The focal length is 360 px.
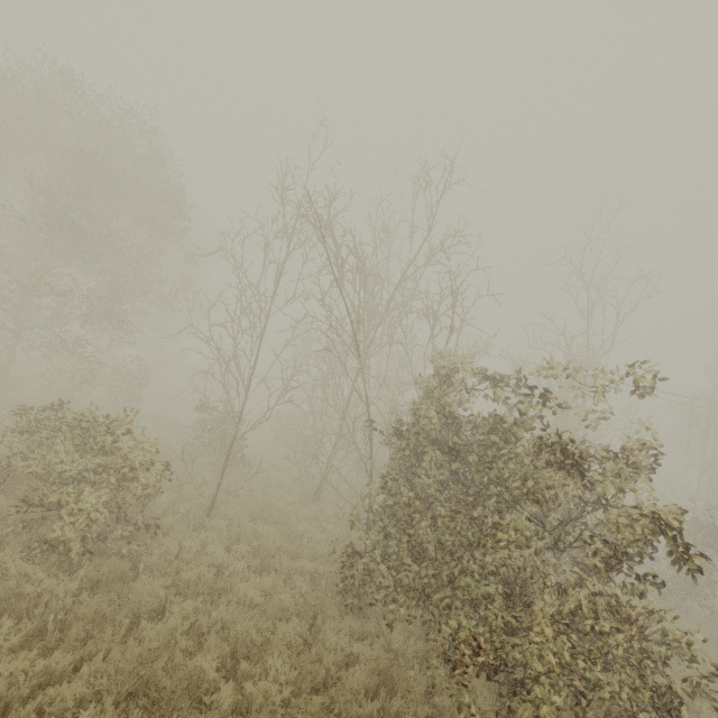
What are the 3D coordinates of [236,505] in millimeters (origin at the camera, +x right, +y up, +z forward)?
(-3761, -4483, 10992)

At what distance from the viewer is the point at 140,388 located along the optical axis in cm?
1931

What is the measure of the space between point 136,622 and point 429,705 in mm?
5171

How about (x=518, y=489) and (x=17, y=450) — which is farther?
(x=17, y=450)

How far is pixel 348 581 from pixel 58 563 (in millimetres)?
5618

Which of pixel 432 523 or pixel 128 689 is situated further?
pixel 432 523

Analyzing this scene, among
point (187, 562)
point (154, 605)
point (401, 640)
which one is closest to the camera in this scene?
point (154, 605)

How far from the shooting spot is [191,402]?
91.0ft

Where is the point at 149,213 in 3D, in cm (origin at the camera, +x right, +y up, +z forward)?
(-929, 645, 1595)

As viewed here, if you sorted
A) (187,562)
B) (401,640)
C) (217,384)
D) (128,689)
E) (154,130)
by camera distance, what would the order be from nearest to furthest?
1. (128,689)
2. (401,640)
3. (187,562)
4. (154,130)
5. (217,384)

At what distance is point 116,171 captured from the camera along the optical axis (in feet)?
57.8

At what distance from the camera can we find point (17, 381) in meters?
17.3

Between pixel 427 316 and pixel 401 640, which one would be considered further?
pixel 427 316

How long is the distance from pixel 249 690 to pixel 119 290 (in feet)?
50.3

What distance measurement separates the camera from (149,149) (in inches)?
719

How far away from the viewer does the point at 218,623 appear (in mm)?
6398

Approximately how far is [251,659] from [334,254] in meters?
7.95

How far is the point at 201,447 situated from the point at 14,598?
37.6 ft

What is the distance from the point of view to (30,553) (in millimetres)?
6051

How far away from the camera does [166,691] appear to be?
4730mm

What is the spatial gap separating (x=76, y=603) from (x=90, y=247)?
12739 millimetres

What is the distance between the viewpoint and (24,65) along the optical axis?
15.4m
